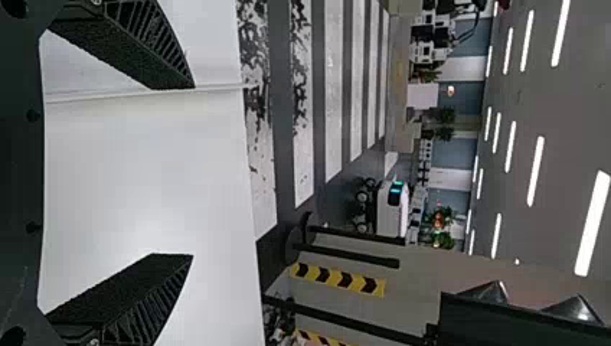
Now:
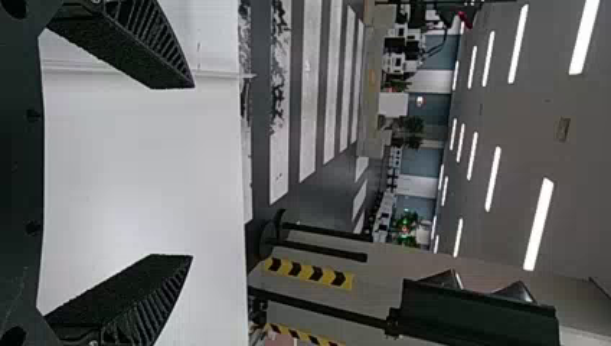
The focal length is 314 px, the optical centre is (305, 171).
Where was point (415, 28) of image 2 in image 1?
[444, 13]
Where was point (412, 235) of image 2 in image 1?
[446, 231]
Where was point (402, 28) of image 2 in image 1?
[430, 14]
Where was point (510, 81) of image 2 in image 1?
[554, 64]
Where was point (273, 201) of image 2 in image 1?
[298, 204]
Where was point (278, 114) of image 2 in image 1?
[301, 114]
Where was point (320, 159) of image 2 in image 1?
[347, 157]
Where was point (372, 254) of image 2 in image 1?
[405, 259]
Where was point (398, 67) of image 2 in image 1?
[426, 56]
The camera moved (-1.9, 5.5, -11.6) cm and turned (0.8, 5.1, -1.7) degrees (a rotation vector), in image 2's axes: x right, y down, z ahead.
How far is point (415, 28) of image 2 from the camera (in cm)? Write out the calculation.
In image 1: (444, 13)
Lens distortion: small
With the camera's turn undone = (444, 13) rotated by (-0.8, -5.1, 1.7) degrees = (415, 27)
Shift in y = 27 − 28 = -1 px, too small to triangulate
Depth by eye ≈ 903.0 cm
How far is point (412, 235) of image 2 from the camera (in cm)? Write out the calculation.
In image 1: (446, 231)
Lens distortion: small
With the camera's turn undone = (446, 231) rotated by (-0.8, -5.1, 1.7) degrees = (412, 237)
Shift in y = 237 − 235 = 2 px, too small to triangulate
Depth by eye ≈ 1127.1 cm
